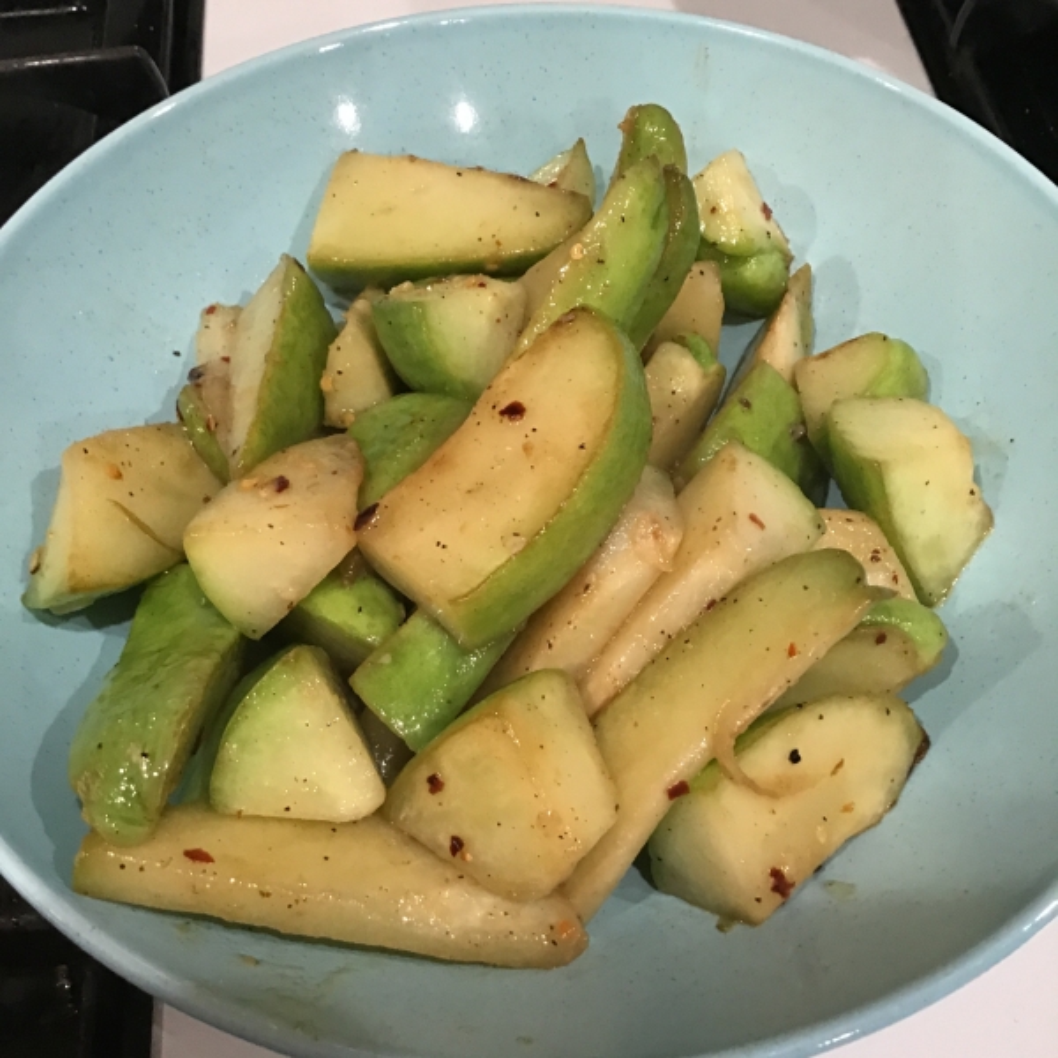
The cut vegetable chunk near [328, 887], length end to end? 4 in
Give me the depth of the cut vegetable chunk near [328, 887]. 11 in
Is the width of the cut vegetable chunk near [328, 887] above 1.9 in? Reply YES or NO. NO
